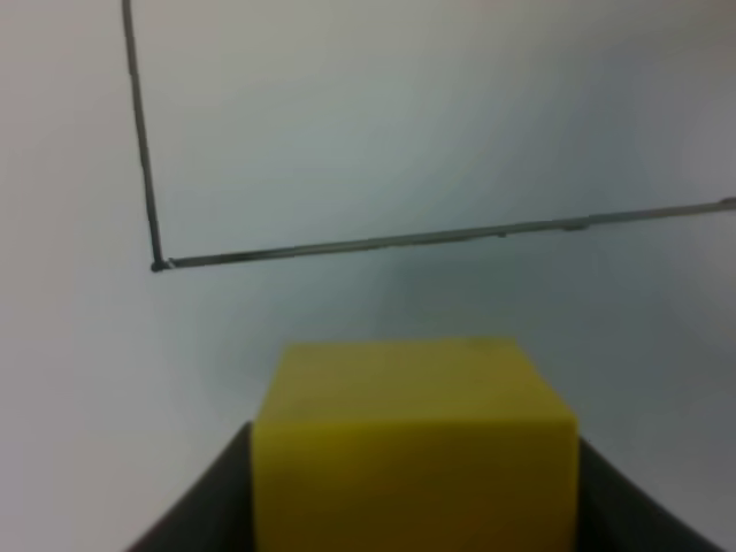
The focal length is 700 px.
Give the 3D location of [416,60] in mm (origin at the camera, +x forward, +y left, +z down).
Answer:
(184, -12, -56)

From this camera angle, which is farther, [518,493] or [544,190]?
[544,190]

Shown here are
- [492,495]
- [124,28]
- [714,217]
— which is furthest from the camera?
[124,28]

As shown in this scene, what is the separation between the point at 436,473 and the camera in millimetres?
93

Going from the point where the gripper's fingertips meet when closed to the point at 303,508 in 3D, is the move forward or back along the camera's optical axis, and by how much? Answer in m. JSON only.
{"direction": "back", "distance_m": 0.026}

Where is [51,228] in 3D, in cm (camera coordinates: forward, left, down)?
(20.4, 9.2, -1.4)

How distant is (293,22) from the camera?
0.189 metres

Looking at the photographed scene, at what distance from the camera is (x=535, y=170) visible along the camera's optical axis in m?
0.180

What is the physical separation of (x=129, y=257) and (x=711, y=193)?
155mm

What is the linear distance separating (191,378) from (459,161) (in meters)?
0.096

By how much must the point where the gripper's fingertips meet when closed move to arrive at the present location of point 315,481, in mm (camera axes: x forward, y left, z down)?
(-27, 10, -3)

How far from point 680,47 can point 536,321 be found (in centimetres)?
7.5

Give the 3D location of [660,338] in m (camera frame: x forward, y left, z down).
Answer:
(0.177, -0.072, 0.016)

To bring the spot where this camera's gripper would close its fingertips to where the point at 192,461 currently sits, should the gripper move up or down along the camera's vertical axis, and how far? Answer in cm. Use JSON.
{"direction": "down", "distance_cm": 2.3}

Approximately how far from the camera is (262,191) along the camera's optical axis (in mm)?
193

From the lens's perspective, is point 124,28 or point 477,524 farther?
point 124,28

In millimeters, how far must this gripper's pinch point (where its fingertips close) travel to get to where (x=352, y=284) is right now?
75

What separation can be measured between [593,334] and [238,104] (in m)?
0.112

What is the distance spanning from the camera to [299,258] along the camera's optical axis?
0.192m

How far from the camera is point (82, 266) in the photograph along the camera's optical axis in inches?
8.00

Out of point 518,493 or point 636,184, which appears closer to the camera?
point 518,493

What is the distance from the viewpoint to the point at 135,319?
0.202 meters

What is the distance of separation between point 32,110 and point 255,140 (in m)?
0.067

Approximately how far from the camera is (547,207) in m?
0.180

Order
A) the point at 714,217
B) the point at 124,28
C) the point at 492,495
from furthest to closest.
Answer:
the point at 124,28 → the point at 714,217 → the point at 492,495

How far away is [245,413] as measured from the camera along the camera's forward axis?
197mm
